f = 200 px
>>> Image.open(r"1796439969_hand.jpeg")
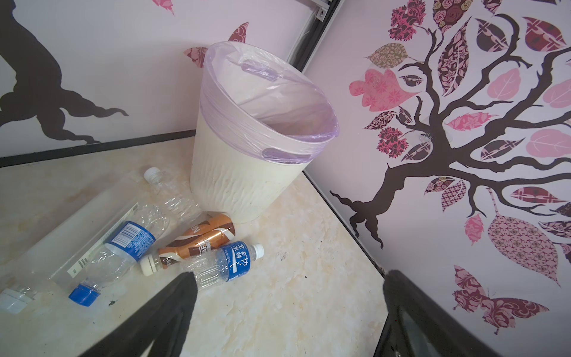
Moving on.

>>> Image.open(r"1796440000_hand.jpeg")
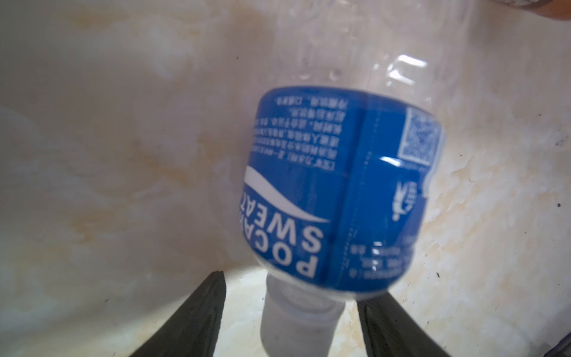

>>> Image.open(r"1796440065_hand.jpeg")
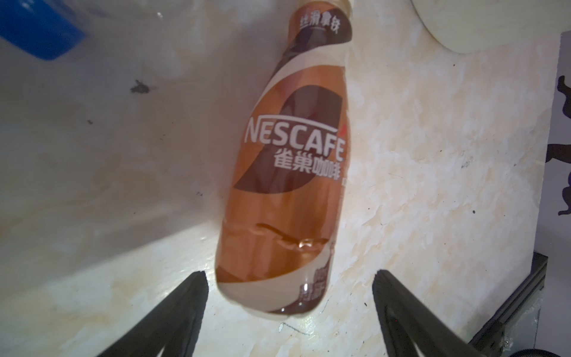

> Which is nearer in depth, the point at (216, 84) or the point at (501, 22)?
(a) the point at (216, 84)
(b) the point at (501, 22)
a
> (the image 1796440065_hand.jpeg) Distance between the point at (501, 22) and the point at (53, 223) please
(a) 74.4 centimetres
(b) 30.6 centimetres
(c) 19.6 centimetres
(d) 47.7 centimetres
b
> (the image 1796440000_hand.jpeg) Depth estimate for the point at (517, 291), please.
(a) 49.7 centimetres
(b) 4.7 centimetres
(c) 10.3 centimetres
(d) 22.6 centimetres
d
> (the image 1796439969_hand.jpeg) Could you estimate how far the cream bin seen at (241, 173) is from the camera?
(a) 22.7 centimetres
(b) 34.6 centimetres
b
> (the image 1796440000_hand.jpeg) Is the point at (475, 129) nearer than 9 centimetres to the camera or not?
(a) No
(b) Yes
a
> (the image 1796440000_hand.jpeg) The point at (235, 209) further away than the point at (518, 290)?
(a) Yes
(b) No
b
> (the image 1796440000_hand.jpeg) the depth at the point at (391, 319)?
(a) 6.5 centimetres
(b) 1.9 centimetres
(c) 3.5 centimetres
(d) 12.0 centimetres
a
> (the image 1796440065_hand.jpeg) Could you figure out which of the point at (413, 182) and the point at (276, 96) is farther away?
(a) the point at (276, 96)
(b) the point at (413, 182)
b
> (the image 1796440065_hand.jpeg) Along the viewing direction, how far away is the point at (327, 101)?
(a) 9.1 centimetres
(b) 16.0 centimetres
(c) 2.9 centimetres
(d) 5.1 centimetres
a
